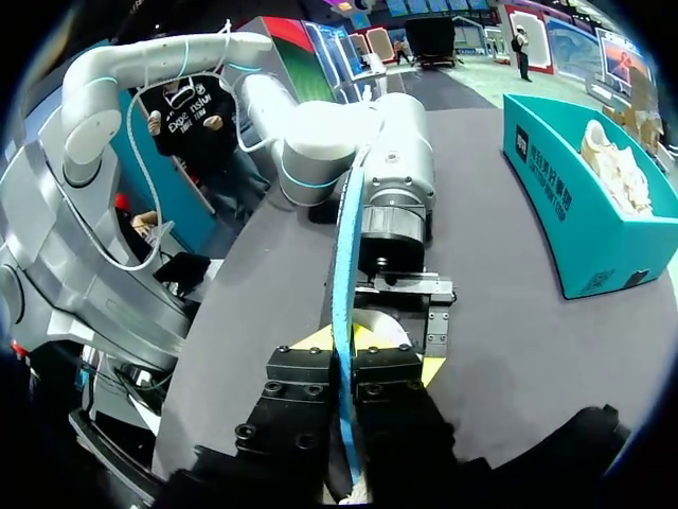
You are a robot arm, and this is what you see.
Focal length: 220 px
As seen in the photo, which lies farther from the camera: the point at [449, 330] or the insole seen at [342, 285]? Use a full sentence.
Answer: Of the point at [449, 330] and the insole seen at [342, 285], the one sitting further away is the point at [449, 330].
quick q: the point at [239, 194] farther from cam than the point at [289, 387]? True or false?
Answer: True.
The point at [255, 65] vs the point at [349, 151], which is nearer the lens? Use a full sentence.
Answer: Looking at the point at [255, 65] and the point at [349, 151], what sits nearer the lens is the point at [349, 151].
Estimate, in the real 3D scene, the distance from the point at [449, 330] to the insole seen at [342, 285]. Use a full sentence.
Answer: The estimated distance from the insole seen at [342, 285] to the point at [449, 330] is 185 mm.
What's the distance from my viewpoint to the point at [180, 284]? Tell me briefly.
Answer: The point at [180, 284] is at a depth of 870 mm.
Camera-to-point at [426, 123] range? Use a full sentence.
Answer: The camera is separated from the point at [426, 123] by 277 mm.
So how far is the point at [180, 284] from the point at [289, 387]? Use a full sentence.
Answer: The point at [180, 284] and the point at [289, 387] are 1121 mm apart.
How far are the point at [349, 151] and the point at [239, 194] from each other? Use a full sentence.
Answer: The 3D distance between the point at [349, 151] and the point at [239, 194] comes to 1364 mm.
